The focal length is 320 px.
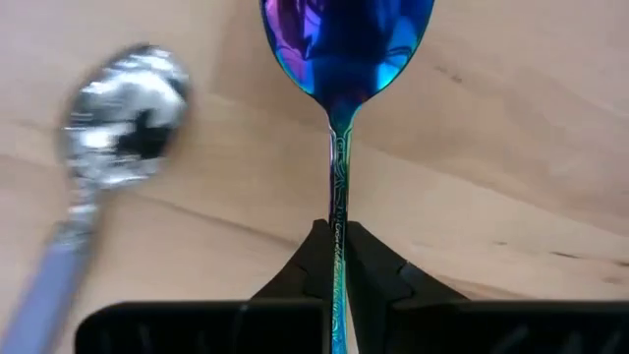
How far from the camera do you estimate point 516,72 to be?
0.12 metres

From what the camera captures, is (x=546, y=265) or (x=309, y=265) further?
(x=546, y=265)

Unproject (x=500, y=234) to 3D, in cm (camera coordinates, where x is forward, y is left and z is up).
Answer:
(13.6, -8.1, -2.4)

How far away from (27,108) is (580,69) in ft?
0.68

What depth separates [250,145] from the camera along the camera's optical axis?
0.12 meters

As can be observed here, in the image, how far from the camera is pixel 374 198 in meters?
0.13

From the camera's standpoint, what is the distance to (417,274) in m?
0.07

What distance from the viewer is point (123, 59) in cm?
11.4

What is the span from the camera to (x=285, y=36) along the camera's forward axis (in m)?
0.09

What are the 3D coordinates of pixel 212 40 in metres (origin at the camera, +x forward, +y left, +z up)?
(0.113, 0.035, 0.049)

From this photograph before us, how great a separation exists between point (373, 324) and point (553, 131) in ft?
0.35

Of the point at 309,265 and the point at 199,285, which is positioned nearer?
the point at 309,265

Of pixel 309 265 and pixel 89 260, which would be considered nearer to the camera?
pixel 309 265

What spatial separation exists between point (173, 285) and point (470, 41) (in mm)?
155

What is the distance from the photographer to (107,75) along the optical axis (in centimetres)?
11.6

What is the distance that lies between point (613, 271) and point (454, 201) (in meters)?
0.08

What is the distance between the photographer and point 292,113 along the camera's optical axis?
0.12 meters
